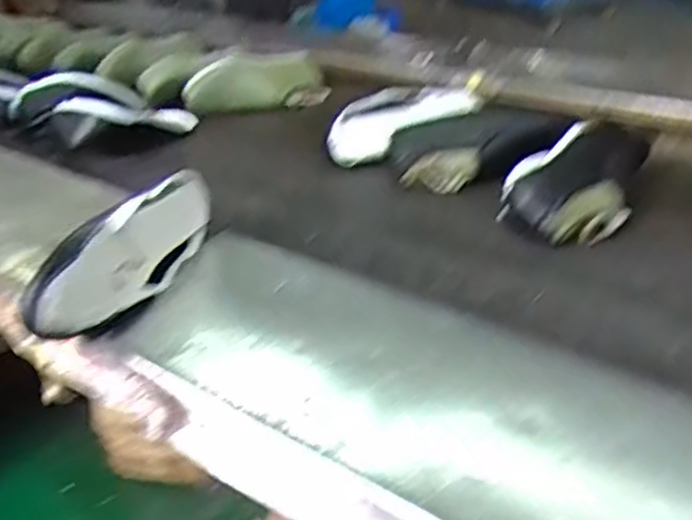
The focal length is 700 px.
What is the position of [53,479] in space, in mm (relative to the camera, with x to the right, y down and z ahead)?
(-590, 442, 1422)

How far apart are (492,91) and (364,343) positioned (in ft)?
2.722

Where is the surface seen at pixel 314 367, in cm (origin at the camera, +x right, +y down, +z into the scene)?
(-2.9, 9.8, 64.4)

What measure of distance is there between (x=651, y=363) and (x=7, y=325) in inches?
26.07

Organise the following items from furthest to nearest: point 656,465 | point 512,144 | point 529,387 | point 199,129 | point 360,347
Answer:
point 199,129
point 512,144
point 360,347
point 529,387
point 656,465

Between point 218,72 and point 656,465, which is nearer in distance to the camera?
point 656,465

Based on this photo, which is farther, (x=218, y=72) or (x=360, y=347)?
(x=218, y=72)

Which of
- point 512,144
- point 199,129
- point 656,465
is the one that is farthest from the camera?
point 199,129

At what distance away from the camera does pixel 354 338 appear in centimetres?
67.1

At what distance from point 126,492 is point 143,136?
0.711 meters

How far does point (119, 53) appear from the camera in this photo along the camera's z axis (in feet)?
4.383

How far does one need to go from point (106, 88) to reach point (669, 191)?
0.839 m

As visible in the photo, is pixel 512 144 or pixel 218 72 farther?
pixel 218 72

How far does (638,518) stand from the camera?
48.1cm

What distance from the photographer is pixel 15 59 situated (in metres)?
1.378

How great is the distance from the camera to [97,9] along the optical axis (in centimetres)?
142.9

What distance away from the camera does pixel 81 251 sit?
669 millimetres

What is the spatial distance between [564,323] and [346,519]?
323 mm

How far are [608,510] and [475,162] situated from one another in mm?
616

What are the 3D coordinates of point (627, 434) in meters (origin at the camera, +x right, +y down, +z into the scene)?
(0.216, 0.134, 0.542)

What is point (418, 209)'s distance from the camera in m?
0.976

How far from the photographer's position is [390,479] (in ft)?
1.720

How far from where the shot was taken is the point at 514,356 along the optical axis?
0.631m
